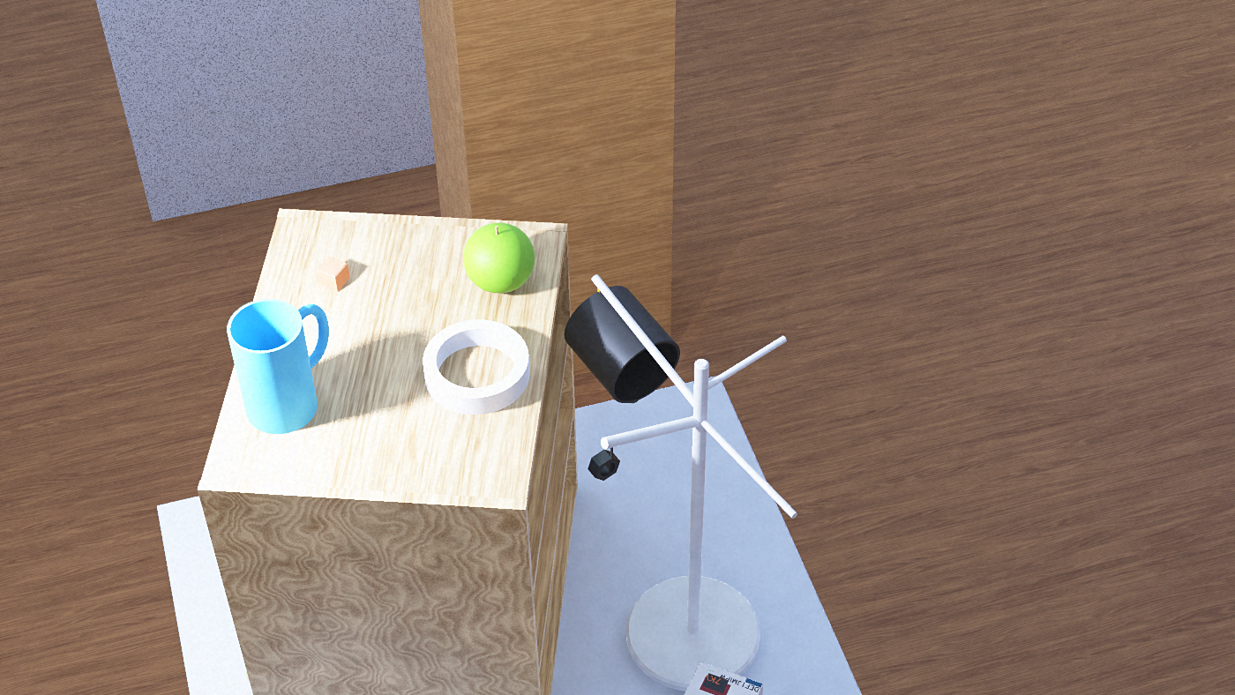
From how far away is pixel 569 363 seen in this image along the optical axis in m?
2.166

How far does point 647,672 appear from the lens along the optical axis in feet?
7.052

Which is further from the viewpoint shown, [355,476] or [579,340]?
[579,340]

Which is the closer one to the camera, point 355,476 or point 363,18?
point 355,476

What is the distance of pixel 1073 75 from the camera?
411.7 cm

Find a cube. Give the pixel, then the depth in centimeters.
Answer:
(333, 273), 194.6 centimeters

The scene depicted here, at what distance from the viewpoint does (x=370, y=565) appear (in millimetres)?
1857

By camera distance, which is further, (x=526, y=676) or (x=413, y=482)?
(x=526, y=676)

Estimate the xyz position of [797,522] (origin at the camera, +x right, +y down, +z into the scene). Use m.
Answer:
(0.306, 0.298, 3.330)

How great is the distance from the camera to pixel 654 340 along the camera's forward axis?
6.406ft

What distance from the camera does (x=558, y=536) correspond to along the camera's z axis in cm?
227.5

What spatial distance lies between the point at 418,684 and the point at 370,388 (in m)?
0.336

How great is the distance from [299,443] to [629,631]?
0.523 meters

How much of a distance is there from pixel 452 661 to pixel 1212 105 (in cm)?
263.7

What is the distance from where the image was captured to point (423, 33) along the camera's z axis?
327.6 centimetres

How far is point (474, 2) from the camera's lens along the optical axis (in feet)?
9.468

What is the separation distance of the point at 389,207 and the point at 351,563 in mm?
2075

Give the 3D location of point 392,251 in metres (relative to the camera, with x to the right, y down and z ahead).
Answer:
(-0.230, -0.098, 1.998)

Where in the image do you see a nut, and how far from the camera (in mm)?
[603, 465], 1866 mm
